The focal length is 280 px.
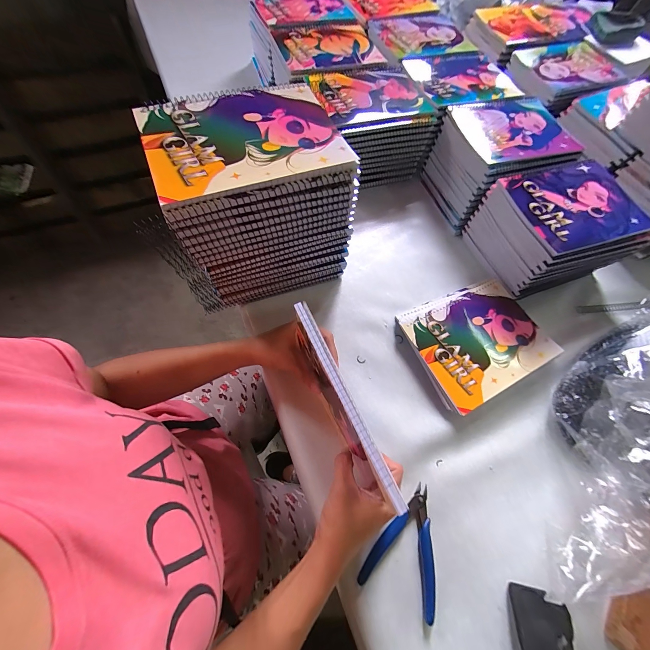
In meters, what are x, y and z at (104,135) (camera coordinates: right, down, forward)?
(-0.860, -0.740, 1.090)

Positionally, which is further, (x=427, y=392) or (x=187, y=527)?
(x=427, y=392)

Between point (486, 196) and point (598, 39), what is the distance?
0.543m

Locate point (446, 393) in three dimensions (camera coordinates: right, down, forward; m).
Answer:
(0.166, 0.093, 0.381)

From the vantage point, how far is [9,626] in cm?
13.3

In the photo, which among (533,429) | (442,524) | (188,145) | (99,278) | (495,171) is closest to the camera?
(188,145)

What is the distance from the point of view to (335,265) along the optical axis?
0.433 meters

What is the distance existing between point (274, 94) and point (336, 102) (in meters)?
0.192

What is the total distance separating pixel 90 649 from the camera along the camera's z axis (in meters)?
0.149

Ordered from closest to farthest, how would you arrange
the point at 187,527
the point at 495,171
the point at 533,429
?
the point at 187,527, the point at 533,429, the point at 495,171

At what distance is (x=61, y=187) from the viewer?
1.172 m

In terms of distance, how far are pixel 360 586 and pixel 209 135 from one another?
504 mm

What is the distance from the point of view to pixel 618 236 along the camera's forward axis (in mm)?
397

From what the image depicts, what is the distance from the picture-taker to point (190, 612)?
0.200 metres

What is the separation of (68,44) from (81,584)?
1.367 metres

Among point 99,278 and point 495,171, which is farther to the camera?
point 99,278

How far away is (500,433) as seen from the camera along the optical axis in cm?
38.3

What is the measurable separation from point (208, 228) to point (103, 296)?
1.309 metres

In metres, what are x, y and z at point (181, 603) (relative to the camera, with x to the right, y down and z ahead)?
(-0.101, 0.196, 0.196)

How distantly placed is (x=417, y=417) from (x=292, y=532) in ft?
0.954

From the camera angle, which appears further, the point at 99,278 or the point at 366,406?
the point at 99,278

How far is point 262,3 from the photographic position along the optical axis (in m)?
0.565

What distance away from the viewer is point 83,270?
1.274 m
